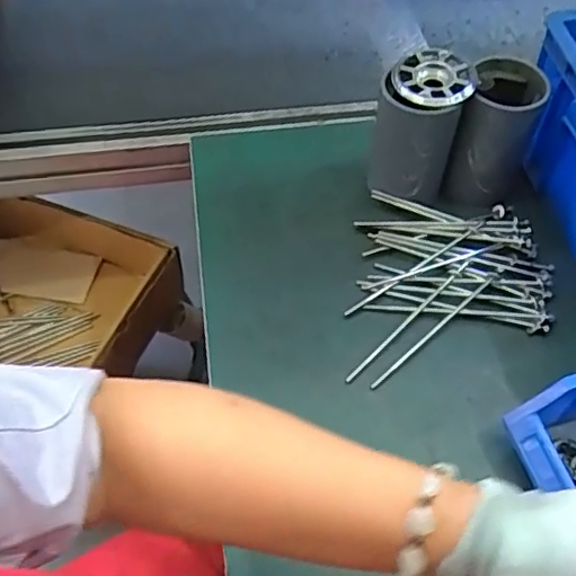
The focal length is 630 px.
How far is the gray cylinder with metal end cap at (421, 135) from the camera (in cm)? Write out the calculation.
Edge pixels: (441, 48), (390, 194)
Actual span: about 14.8 cm
Apparent span = sqrt((441 - 390)^2 + (194 - 48)^2) = 155 px
Distance = focal length * actual span / apparent span = 630 * 14.8 / 155 = 60.2 cm
